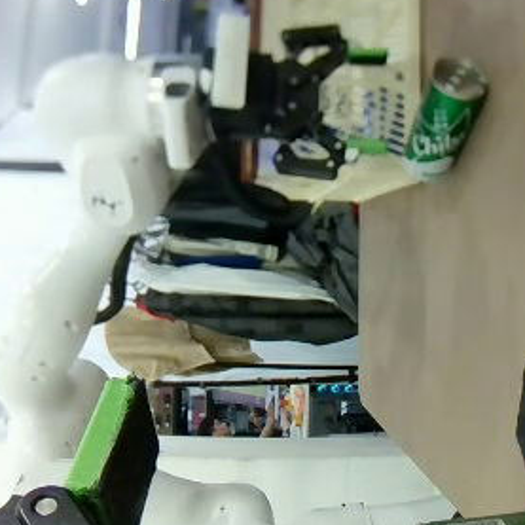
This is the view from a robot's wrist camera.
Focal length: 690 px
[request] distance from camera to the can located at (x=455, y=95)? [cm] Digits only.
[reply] 61.0
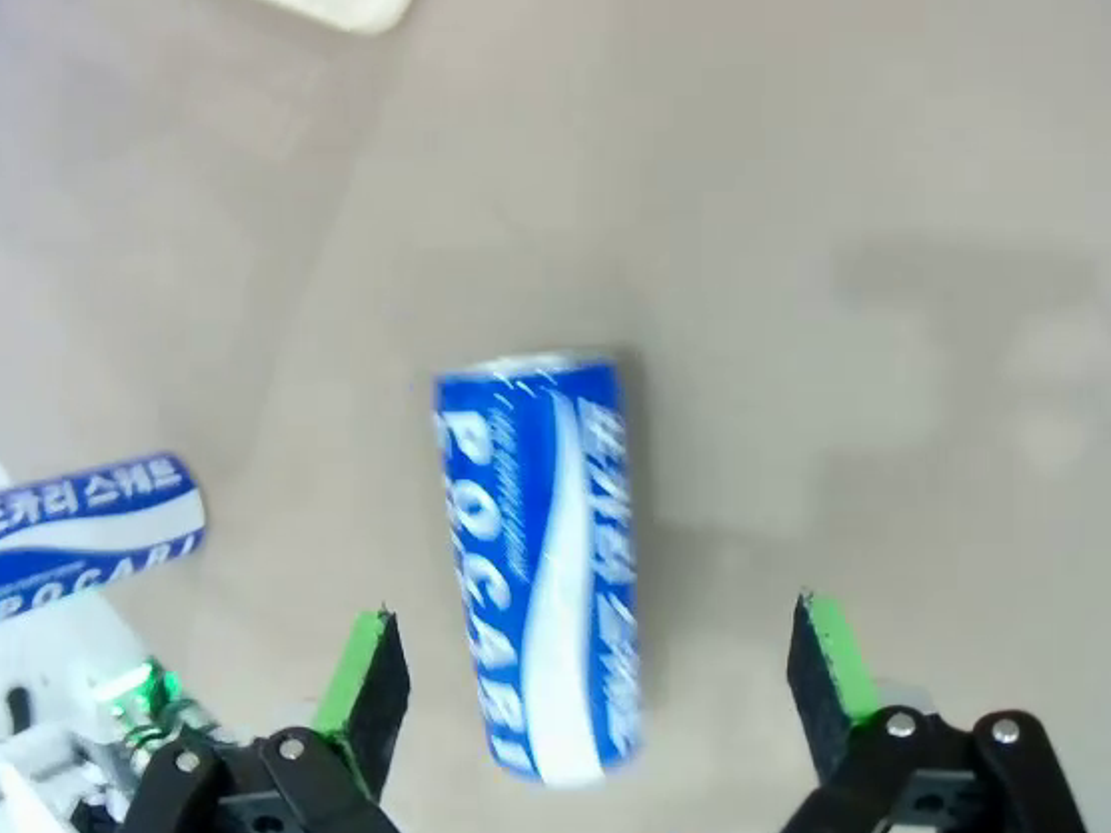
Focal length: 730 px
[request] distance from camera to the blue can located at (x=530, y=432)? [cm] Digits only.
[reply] 18.9
